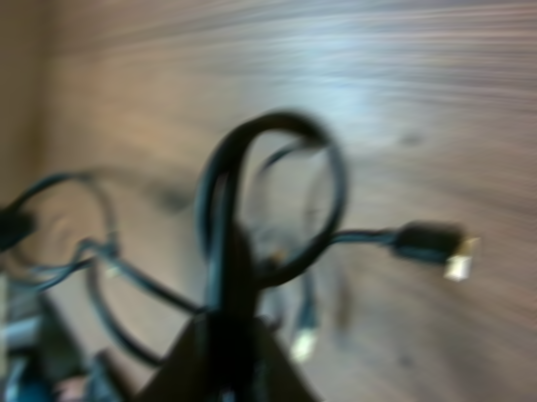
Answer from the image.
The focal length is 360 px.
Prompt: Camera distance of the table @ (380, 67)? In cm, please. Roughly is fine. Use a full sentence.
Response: The table @ (380, 67) has a depth from the camera of 24 cm.

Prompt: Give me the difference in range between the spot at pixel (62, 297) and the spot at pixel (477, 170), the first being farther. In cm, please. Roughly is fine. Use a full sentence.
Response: The depth of the spot at pixel (62, 297) exceeds that of the spot at pixel (477, 170) by 50 cm.

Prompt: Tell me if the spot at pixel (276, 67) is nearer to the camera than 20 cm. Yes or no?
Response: no

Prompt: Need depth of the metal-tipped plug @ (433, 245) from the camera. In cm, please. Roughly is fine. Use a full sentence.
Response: From the lens, the metal-tipped plug @ (433, 245) is about 22 cm away.

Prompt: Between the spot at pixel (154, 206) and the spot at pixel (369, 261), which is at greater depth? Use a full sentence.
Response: Of the spot at pixel (154, 206) and the spot at pixel (369, 261), the more remote from the camera is the spot at pixel (154, 206).

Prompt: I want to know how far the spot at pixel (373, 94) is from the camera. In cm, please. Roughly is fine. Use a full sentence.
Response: From where the picture was taken, the spot at pixel (373, 94) is about 24 cm away.

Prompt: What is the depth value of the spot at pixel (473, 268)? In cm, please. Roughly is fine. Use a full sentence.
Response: In this image, the depth of the spot at pixel (473, 268) is roughly 21 cm.

